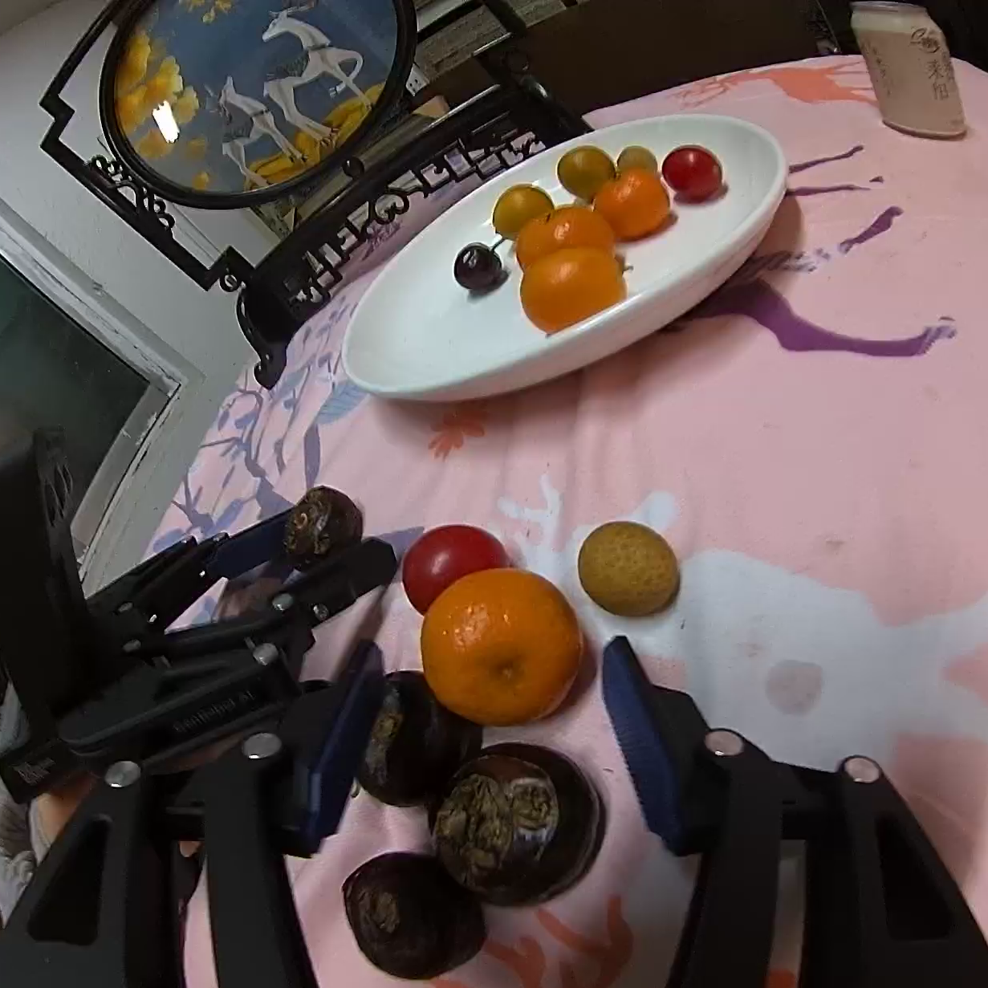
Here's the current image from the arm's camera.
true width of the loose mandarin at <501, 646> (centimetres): 3.9
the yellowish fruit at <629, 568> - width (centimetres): 2.6
